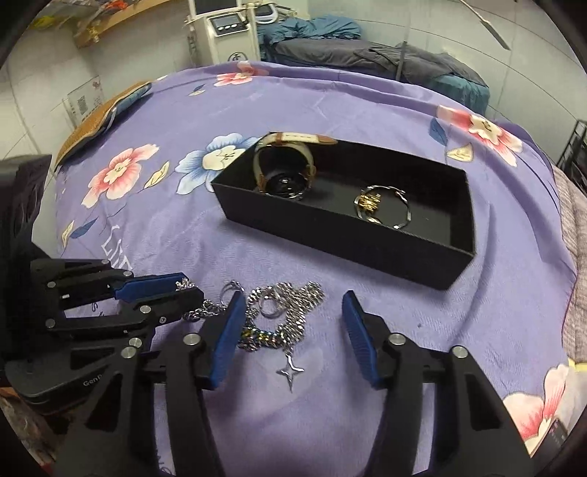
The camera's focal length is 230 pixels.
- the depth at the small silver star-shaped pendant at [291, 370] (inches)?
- Approximately 4.5 in.
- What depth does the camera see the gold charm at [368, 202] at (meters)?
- 0.183 m or so.
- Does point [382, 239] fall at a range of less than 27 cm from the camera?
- yes
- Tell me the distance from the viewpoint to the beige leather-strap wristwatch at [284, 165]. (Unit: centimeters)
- Roughly 23.5 cm.
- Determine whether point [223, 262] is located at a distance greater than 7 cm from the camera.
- yes
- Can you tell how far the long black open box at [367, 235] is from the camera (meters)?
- Estimated at 0.128 m.
